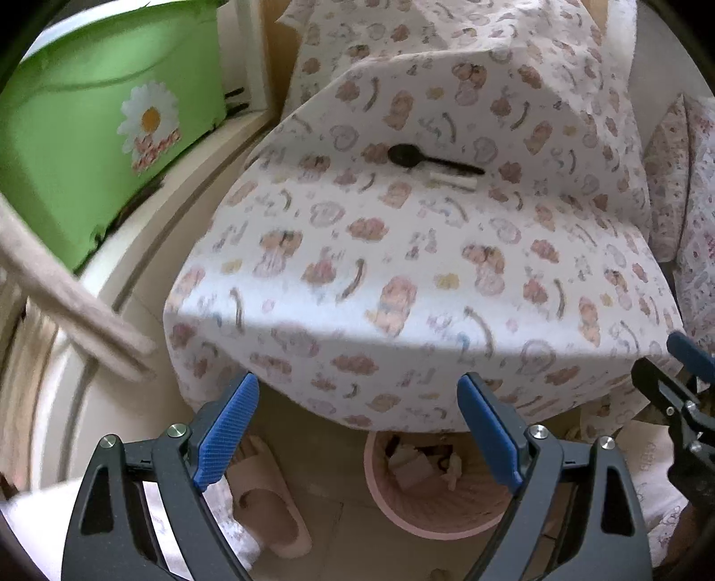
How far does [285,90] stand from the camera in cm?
42.9

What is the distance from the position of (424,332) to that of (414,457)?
1.380 ft

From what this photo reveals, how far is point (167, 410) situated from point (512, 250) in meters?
0.42

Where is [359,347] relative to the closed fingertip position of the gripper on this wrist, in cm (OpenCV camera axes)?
(0.3, -0.4, 4.3)

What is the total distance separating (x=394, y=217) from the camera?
23.6cm

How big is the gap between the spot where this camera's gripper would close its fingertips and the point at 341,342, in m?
0.04

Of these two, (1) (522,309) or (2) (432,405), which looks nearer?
(1) (522,309)

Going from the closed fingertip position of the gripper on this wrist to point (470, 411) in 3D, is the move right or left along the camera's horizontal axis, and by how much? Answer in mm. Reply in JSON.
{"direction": "right", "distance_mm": 45}

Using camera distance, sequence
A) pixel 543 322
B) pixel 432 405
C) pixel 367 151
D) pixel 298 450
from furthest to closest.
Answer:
pixel 298 450, pixel 367 151, pixel 432 405, pixel 543 322

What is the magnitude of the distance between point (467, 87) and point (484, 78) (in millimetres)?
24

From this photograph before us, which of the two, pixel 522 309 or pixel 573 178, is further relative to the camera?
pixel 573 178

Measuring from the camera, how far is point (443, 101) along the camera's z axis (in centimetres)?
23.0

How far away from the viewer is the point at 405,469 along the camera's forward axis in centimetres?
45.0

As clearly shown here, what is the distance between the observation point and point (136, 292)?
23.1cm

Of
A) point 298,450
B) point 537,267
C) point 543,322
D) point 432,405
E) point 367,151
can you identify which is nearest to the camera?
point 543,322

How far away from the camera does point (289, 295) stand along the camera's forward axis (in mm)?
189

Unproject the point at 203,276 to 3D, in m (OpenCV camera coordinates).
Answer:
(-0.127, -0.018, 0.203)

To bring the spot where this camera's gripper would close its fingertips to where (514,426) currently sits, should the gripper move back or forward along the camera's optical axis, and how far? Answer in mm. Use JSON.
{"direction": "back", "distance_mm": 61}

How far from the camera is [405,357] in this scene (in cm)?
17.5

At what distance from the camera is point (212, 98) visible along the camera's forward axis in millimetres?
322

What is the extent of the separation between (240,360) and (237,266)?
0.08 meters

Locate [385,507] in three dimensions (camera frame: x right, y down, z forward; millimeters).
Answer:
(36, 253, 261)

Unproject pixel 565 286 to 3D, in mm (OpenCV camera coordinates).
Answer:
(182, -10, 188)

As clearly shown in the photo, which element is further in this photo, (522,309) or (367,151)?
(367,151)

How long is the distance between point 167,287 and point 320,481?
44.7cm

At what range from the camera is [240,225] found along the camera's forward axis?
238mm
